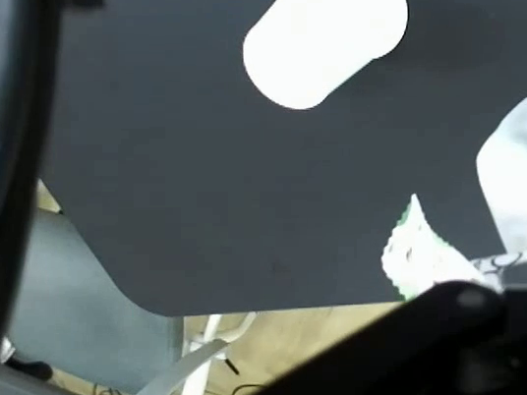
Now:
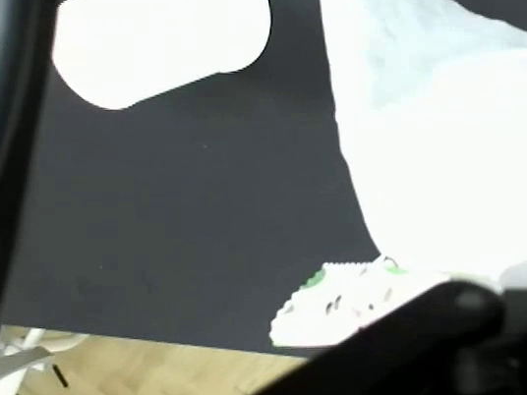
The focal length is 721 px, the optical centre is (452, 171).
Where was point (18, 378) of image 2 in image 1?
[205, 370]
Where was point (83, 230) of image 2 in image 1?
[271, 220]
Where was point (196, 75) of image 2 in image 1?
[358, 65]
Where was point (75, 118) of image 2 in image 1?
[251, 125]
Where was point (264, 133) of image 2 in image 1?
[417, 106]
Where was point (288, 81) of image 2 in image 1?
[432, 56]
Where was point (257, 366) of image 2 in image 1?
hidden
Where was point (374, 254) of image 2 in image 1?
out of view
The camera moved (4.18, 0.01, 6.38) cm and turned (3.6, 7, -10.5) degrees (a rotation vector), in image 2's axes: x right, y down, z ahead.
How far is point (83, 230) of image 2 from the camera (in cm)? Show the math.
In image 1: (271, 220)
Lens distortion: small
Corrected for the turn = (271, 220) rotated by (-3.6, -7, 10.5) degrees = (163, 225)
Disparity in x = 163 - 83 = 80 px
Pixels from centre = 163 - 452 = -289 px
Depth = (focal length * move right - pixels from centre * move ahead) / disparity = (721 * 4.18 - (-289) * 6.38) / 80 = (3013.78 - (-1843.82)) / 80 = 4857.6 / 80 = 60.7 cm
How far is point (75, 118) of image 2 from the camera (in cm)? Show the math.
In image 1: (251, 125)
Lens distortion: small
Corrected for the turn = (251, 125) rotated by (-3.6, -7, 10.5) degrees = (162, 124)
Disparity in x = 162 - 75 = 87 px
Pixels from centre = 162 - 452 = -290 px
Depth = (focal length * move right - pixels from centre * move ahead) / disparity = (721 * 4.18 - (-290) * 6.38) / 87 = (3013.78 - (-1850.2)) / 87 = 4863.98 / 87 = 55.9 cm
